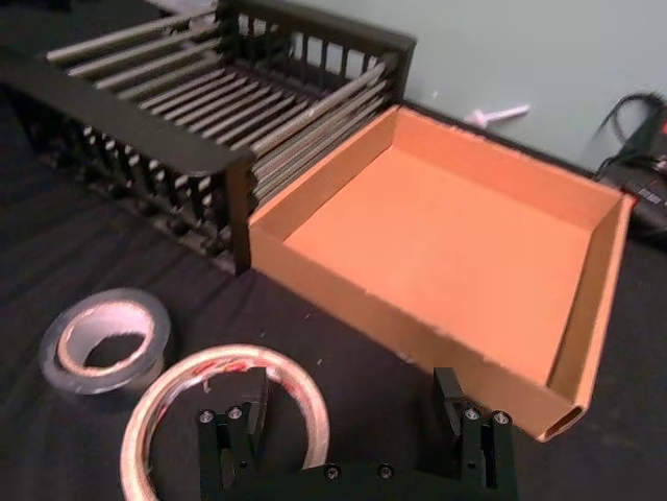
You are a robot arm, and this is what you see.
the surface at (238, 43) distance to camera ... 44.0 centimetres.
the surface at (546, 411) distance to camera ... 19.5 centimetres.
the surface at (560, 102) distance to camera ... 39.3 centimetres.
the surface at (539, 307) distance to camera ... 27.0 centimetres.
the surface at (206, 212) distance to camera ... 28.0 centimetres.
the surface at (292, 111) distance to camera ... 39.9 centimetres.
